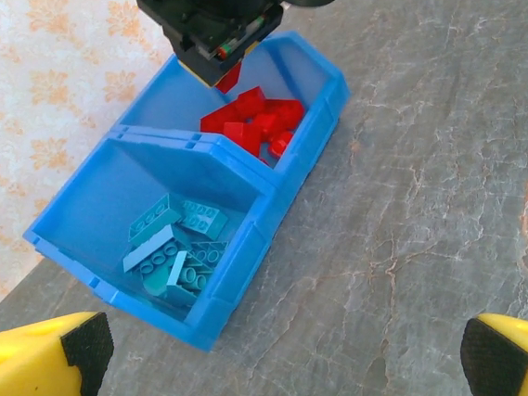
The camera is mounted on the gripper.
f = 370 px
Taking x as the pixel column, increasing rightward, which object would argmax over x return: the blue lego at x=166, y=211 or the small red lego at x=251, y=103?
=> the small red lego
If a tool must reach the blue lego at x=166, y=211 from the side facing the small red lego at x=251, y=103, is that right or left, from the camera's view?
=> right
